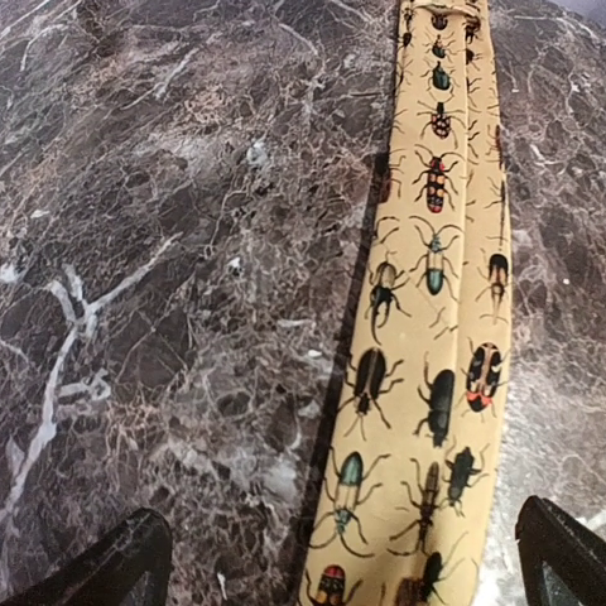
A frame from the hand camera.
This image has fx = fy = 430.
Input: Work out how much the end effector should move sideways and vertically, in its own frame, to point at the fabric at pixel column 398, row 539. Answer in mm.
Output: Right by 16 mm / down by 21 mm
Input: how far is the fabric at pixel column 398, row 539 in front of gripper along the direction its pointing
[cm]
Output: About 1.3 cm
